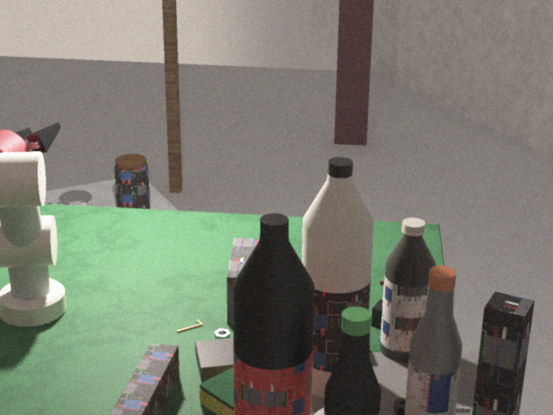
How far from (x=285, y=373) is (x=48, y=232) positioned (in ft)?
1.602

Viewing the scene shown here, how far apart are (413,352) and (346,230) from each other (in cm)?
16.4

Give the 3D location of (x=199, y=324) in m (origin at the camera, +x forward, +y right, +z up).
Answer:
(1.397, -0.112, -0.170)

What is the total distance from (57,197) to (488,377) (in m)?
1.777

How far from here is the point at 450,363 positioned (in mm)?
1077

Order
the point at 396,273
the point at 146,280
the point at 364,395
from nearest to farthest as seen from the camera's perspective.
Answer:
the point at 364,395 → the point at 396,273 → the point at 146,280

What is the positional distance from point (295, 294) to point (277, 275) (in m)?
0.028

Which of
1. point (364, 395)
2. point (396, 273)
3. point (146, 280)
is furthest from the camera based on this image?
point (146, 280)

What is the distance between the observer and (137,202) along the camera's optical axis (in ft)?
8.153

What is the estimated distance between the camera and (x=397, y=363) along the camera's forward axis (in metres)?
1.307

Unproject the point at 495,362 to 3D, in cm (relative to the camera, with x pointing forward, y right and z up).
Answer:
(104.5, 24.2, -17.1)

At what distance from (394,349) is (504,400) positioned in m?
0.265

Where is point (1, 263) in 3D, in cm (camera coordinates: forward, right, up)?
(135.7, -38.7, -7.9)

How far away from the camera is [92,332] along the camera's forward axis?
137.7 cm

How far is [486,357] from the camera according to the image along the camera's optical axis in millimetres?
1048

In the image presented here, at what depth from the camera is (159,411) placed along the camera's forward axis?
3.906 ft

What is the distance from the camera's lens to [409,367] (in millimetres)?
1107

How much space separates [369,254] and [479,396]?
21.8 cm

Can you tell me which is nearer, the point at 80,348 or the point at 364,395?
the point at 364,395

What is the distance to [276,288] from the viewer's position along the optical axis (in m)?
0.985

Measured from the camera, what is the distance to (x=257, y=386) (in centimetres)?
102.8

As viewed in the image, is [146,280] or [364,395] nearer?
[364,395]
